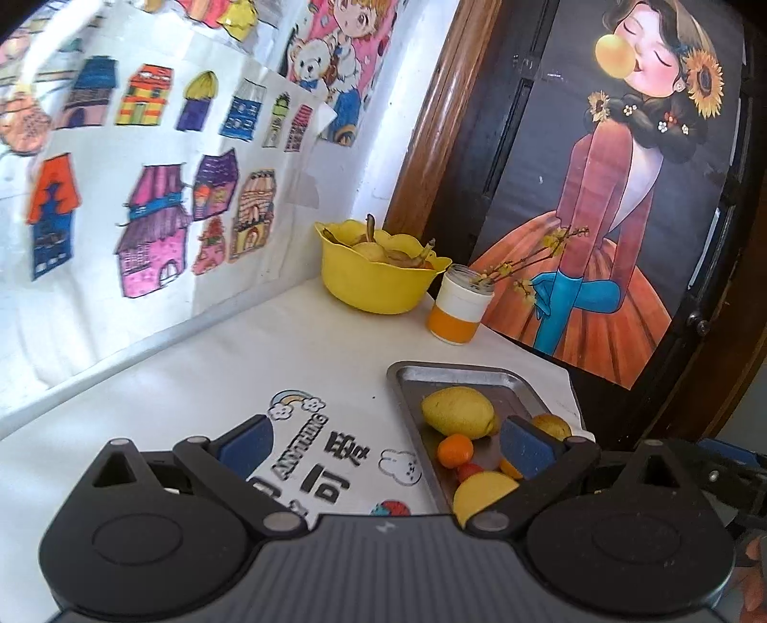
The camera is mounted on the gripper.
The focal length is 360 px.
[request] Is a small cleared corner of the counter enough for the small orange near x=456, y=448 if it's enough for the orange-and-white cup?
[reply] yes
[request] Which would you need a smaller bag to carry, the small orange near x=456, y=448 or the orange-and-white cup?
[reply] the small orange
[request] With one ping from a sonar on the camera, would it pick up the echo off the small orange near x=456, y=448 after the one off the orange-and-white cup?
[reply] no
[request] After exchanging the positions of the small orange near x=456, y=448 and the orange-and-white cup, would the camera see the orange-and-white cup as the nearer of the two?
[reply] yes
